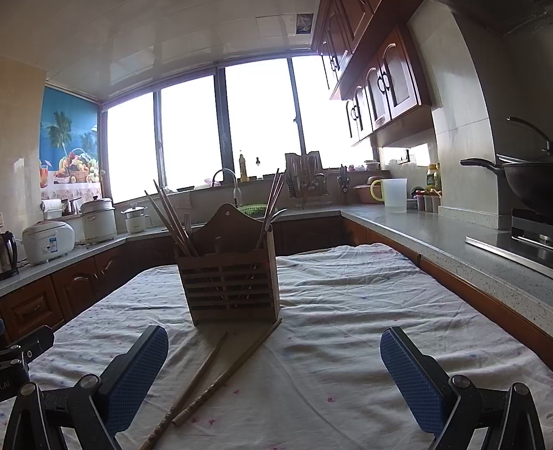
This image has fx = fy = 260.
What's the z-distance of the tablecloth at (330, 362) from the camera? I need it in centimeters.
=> 25.9
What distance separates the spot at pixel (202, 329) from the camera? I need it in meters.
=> 0.365
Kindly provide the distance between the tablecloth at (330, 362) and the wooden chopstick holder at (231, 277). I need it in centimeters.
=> 18.8
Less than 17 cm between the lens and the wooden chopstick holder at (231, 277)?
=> No
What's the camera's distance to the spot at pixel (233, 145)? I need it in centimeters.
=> 218.3
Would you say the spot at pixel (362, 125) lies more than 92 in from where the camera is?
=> No
